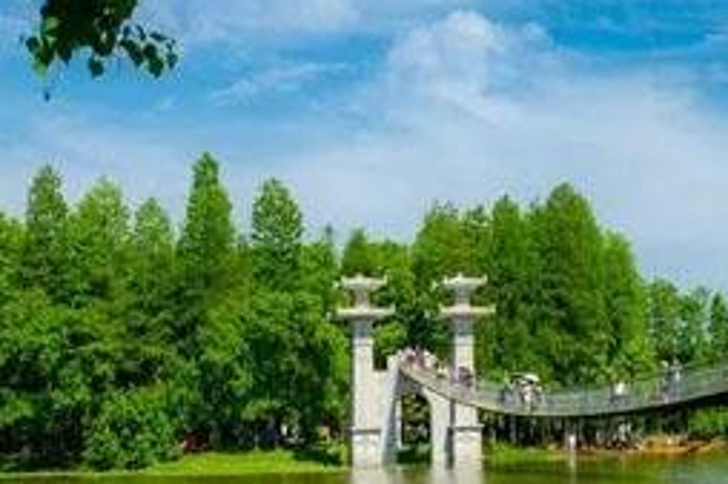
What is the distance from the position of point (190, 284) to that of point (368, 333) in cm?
1193

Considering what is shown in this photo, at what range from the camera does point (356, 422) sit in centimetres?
3926

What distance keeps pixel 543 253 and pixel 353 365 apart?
582 inches

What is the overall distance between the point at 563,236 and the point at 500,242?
2.45 meters

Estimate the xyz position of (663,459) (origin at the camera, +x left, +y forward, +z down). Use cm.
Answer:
(-932, 4205, 678)

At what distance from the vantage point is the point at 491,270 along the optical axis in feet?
172

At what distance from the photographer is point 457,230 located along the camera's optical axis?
54.0 m

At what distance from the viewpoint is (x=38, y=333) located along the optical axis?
43.5 metres

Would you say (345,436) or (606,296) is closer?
(345,436)

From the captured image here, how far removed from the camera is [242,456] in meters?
45.3

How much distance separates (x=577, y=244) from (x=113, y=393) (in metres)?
18.2

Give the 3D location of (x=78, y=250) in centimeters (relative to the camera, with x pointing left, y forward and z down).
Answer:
(971, 4845, 33)

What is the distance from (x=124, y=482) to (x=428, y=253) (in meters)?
20.7

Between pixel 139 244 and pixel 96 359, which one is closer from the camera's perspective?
pixel 96 359

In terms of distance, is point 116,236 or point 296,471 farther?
point 116,236

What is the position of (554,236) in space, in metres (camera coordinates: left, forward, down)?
(-7.26, 52.16, -0.22)

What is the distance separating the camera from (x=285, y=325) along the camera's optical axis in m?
44.2

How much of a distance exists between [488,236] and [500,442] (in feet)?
26.8

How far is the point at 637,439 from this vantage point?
52.6m

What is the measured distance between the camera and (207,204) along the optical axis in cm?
5174

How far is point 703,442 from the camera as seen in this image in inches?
2074
